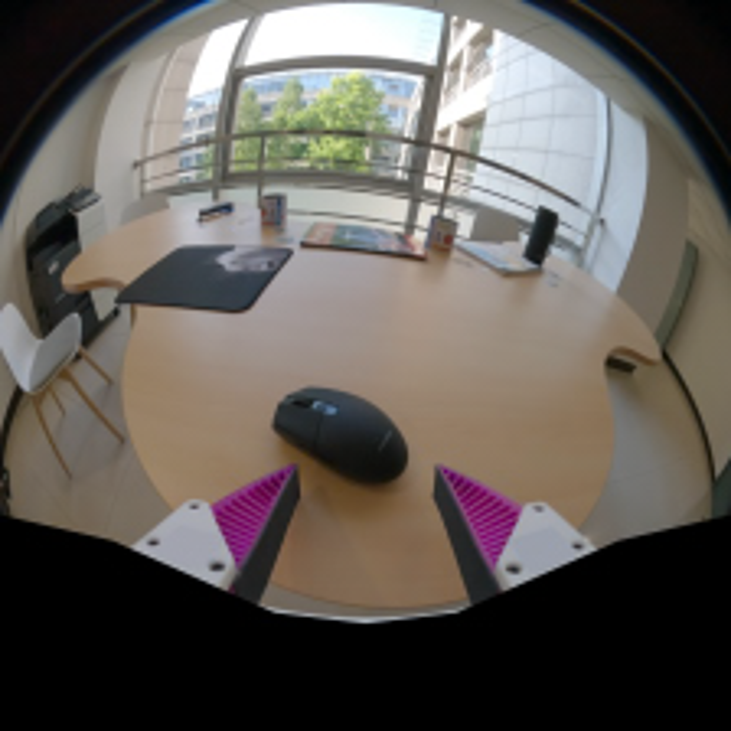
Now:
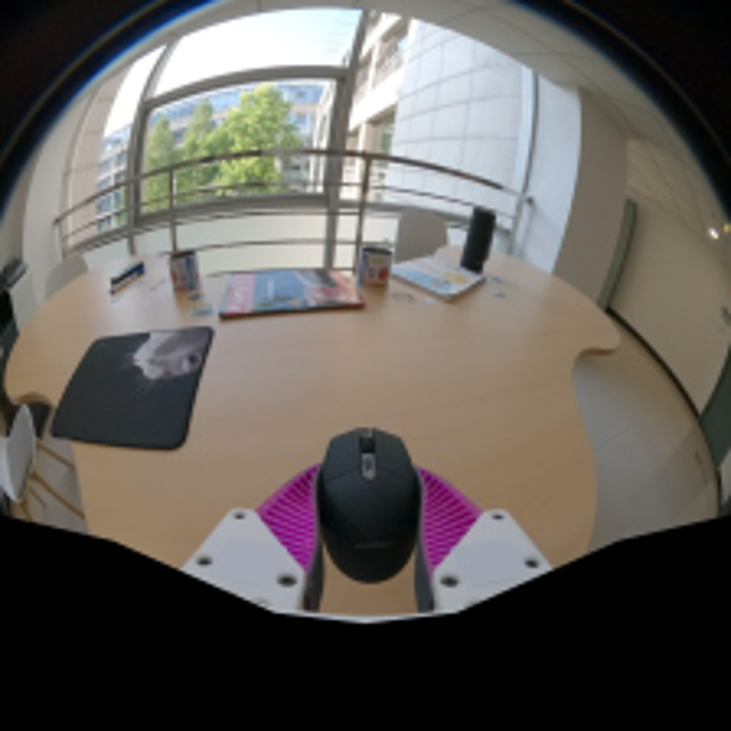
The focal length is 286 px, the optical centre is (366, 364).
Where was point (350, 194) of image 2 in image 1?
[433, 185]
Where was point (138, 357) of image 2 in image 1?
[221, 259]
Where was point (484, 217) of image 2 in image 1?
[547, 214]
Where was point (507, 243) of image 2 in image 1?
[577, 259]
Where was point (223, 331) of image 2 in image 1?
[301, 253]
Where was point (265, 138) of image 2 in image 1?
[356, 124]
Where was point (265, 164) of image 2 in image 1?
[354, 149]
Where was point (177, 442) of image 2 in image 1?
[243, 307]
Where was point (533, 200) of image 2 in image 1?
[604, 222]
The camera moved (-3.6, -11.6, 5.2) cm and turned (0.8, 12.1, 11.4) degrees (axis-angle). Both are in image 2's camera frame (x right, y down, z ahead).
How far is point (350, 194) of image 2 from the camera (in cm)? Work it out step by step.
Same point in image 1: (433, 185)
Lens distortion: too large to triangulate
Depth by eye ≈ 165.1 cm
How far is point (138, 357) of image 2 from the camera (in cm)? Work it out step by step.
Same point in image 1: (221, 259)
Lens distortion: too large to triangulate
Depth by eye ≈ 35.0 cm
